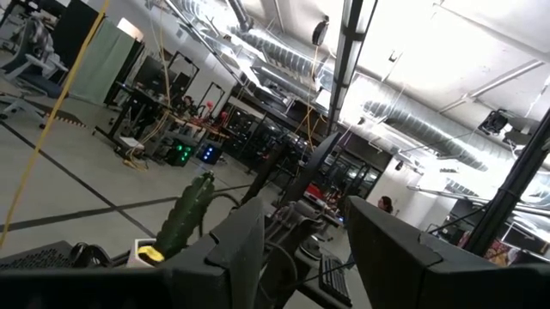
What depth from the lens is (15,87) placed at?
3472 mm

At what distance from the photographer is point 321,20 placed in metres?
3.79

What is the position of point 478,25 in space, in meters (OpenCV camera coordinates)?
(1.761, -1.158, 2.406)

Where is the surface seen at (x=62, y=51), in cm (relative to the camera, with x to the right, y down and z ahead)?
(-306.1, -151.8, 391.6)

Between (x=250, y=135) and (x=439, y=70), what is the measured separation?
11.630ft

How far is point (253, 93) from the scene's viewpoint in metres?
5.73

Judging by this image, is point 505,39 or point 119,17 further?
point 119,17

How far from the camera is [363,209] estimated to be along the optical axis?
91mm

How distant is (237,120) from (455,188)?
14.254 feet

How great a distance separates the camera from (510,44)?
93.66 inches

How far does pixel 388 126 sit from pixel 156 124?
4.03 m

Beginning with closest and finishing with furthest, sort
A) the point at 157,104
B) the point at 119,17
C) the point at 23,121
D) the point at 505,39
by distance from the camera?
the point at 505,39 < the point at 23,121 < the point at 157,104 < the point at 119,17

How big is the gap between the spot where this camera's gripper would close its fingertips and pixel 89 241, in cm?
250.6

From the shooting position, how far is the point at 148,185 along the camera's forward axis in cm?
362.8

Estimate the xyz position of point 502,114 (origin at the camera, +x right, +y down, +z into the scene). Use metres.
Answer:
(2.743, -0.523, 3.349)

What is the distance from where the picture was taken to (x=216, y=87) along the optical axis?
5658mm

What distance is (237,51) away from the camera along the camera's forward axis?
556.9 centimetres

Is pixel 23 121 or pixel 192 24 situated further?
pixel 192 24

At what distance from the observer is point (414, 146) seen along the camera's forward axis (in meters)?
4.92

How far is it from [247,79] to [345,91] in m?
2.80

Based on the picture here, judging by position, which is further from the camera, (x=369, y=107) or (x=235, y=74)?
(x=235, y=74)

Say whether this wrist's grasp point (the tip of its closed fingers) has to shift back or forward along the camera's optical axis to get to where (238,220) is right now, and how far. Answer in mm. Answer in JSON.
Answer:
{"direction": "back", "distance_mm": 26}

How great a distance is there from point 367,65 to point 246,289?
14.733 feet

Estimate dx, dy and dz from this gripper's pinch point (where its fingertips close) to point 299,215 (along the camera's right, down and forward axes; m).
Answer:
(0.036, 0.102, 0.466)

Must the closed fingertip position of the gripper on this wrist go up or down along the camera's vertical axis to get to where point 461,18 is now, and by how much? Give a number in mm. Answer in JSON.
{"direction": "up", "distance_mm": 1249}

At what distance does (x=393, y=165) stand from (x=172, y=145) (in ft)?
13.69

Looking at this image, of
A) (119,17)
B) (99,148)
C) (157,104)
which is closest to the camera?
(99,148)
